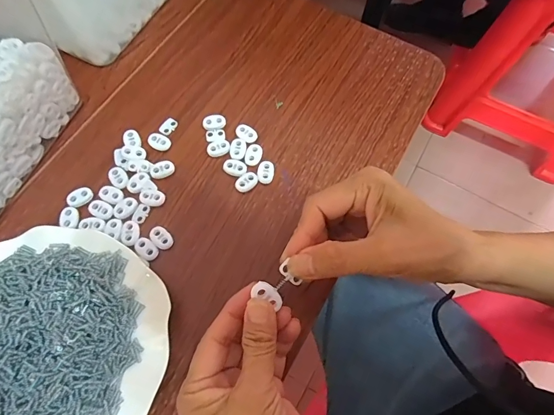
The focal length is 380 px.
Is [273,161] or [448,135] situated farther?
[448,135]

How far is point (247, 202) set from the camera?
1.153ft

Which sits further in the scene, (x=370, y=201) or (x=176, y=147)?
(x=176, y=147)

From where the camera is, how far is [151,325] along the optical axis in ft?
0.958

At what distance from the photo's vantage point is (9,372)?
272 mm

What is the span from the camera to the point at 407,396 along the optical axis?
0.397 meters

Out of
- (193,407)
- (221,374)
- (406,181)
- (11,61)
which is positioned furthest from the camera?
(406,181)

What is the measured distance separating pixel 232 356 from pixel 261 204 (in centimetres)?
14.0

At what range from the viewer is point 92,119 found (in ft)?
1.244

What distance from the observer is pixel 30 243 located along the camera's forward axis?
0.309 m

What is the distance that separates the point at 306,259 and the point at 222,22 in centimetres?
33.3

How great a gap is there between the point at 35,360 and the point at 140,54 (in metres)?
0.316

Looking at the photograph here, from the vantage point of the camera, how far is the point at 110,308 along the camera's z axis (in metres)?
0.294

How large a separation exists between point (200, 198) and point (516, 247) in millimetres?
258

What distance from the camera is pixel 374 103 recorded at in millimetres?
404

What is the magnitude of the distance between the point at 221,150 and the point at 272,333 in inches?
7.70

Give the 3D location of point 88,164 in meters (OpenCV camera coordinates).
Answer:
(-0.181, -0.042, 0.362)

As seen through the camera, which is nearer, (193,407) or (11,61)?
(193,407)

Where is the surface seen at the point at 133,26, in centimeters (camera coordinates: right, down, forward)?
(-15.8, -20.0, 41.5)

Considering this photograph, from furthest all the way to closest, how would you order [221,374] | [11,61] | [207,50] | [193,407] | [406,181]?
[406,181], [207,50], [11,61], [221,374], [193,407]

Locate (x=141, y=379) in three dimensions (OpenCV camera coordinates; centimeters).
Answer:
(-9.8, 12.5, 27.5)

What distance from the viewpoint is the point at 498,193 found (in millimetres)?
955

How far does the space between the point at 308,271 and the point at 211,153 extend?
177 millimetres
